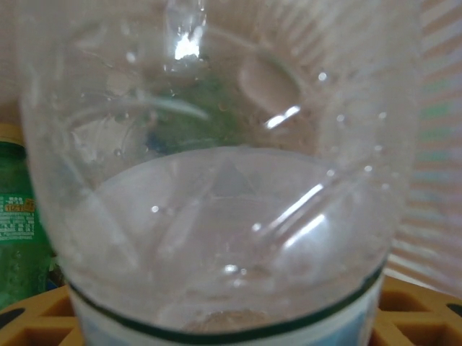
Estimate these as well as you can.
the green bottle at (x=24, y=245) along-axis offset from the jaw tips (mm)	64
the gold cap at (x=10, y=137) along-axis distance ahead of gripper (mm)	119
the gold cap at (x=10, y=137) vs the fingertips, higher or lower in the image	higher
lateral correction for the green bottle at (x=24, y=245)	left
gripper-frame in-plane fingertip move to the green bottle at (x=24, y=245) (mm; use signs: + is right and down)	[-127, 45]
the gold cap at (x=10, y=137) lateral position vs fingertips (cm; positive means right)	-15.7
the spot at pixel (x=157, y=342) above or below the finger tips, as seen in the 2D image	below
